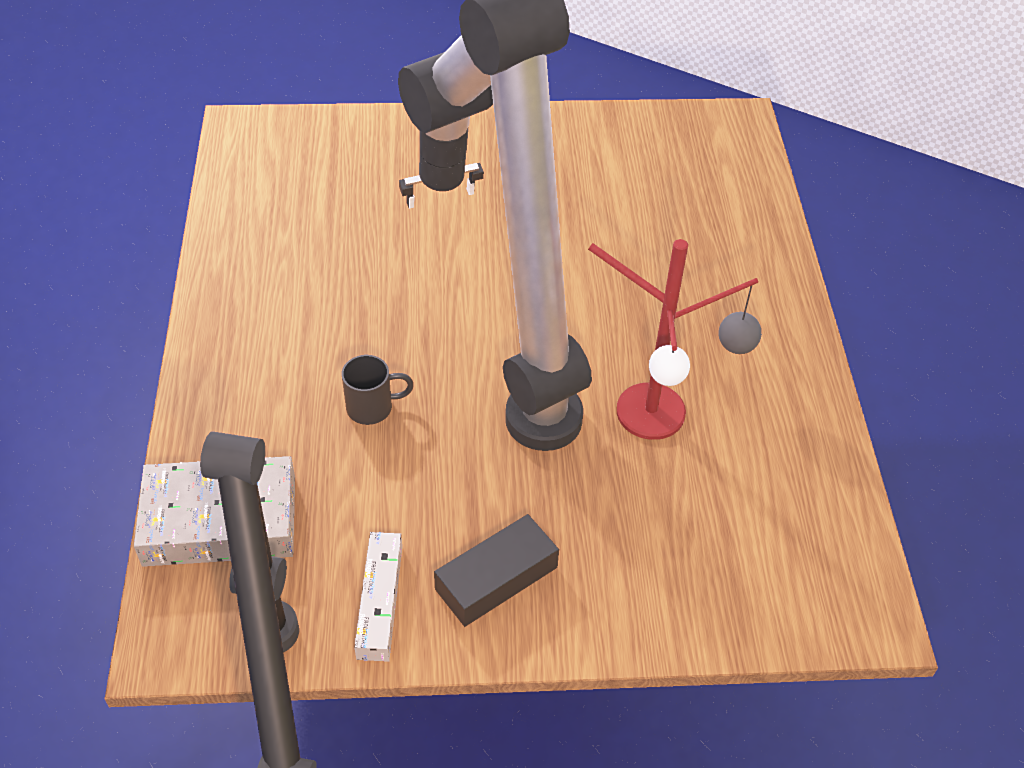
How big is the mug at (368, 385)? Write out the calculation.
Actual size ≈ 9.9 cm
Endpoints: (346, 364), (391, 408)
Apparent size = √((391 - 346)² + (408 - 364)²) = 63 px
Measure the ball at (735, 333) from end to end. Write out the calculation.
Actual size ≈ 6.5 cm
Endpoints: (718, 333), (761, 333)
Apparent size = 761 - 718 = 43 px
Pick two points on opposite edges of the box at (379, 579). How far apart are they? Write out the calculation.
Actual size ≈ 18.8 cm
Endpoints: (371, 660), (385, 533)
Apparent size = √((385 - 371)² + (660 - 533)²) = 128 px
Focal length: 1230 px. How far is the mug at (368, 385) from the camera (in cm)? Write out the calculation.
Depth = focal length · actual size / apparent size = 1230 · 9.9 / 63 = 193.3 cm
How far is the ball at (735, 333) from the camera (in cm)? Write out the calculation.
Depth = focal length · actual size / apparent size = 1230 · 6.5 / 43 = 185.9 cm
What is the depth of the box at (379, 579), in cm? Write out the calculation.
Depth = focal length · actual size / apparent size = 1230 · 18.8 / 128 = 180.7 cm
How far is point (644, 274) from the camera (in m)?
2.17
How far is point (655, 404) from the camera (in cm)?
193.4
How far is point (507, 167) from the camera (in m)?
1.60
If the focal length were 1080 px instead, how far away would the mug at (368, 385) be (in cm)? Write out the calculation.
Depth = focal length · actual size / apparent size = 1080 · 9.9 / 63 = 169.7 cm
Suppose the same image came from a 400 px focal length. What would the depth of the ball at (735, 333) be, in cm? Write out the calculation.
Depth = focal length · actual size / apparent size = 400 · 6.5 / 43 = 60.5 cm
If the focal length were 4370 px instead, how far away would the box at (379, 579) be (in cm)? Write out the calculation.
Depth = focal length · actual size / apparent size = 4370 · 18.8 / 128 = 641.8 cm
